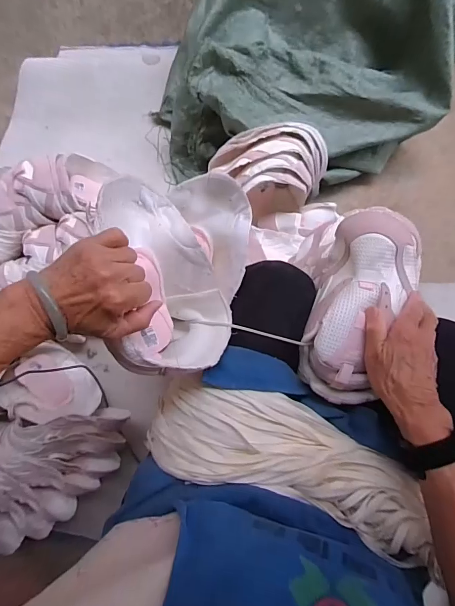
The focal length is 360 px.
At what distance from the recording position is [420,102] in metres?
0.85

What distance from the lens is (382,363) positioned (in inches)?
15.02

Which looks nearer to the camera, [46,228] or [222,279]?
[222,279]

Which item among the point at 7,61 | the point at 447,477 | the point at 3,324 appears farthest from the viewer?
the point at 7,61

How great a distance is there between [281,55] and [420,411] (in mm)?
846

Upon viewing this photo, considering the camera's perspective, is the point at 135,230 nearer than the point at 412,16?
Yes

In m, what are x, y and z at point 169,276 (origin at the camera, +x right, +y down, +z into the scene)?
(-0.069, -0.032, 0.434)

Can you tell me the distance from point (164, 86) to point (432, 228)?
0.82 meters

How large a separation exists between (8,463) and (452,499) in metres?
0.74

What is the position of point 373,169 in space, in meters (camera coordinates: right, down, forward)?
(0.376, -0.344, 0.931)

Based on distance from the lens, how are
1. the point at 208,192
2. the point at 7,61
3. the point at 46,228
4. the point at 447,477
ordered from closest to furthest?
the point at 447,477
the point at 208,192
the point at 46,228
the point at 7,61

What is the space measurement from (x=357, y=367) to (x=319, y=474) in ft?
0.42

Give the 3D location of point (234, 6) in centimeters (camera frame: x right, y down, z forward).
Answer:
(1.5, -68.9, 83.7)

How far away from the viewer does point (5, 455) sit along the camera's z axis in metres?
0.70

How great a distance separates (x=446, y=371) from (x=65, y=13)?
4.813 ft

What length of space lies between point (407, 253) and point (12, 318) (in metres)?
0.43

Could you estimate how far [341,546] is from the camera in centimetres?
33.5

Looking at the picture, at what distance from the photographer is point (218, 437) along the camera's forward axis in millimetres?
427

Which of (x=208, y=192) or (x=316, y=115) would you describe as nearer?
(x=208, y=192)

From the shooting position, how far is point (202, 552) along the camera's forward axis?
0.29 meters

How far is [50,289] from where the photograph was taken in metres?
0.31

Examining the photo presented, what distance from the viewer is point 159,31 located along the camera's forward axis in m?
1.10

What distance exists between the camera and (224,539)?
0.31m
